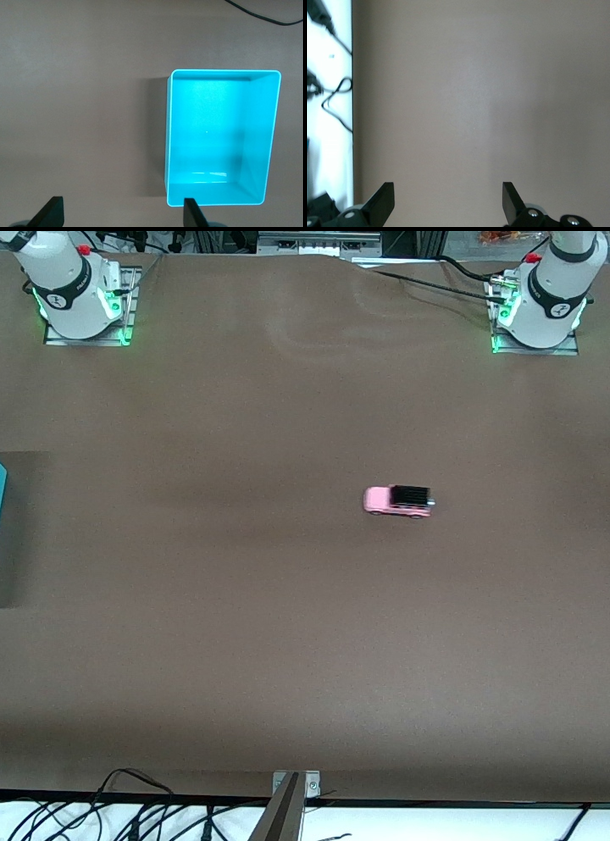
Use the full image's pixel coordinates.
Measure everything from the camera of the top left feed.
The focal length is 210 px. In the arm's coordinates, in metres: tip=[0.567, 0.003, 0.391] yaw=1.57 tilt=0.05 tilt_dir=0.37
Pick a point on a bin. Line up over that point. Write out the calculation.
Bin: pixel (169, 133)
Where the gripper would land: (130, 125)
Offset right in the image ≈ 0.088 m
Offset up in the image ≈ -0.004 m
Image right, in the arm's axes = (cos(yaw), sin(yaw)) = (cos(1.57), sin(1.57)) = (0.001, 1.000)
Image up, in the arm's axes = (-sin(yaw), cos(yaw)) = (-1.000, 0.001)
Move = offset right × image right + offset up × image up = 0.088 × (0.001, 1.000) + (-0.004) × (-1.000, 0.001) = (0.004, 0.088) m
Goal = tip + move = (0.567, 0.003) + (0.004, 0.088) = (0.571, 0.091) m
Length of the move = √(0.004² + 0.088²) = 0.088 m
Lined up to begin with (within 0.02 m)? 0.088 ≥ 0.02, so no
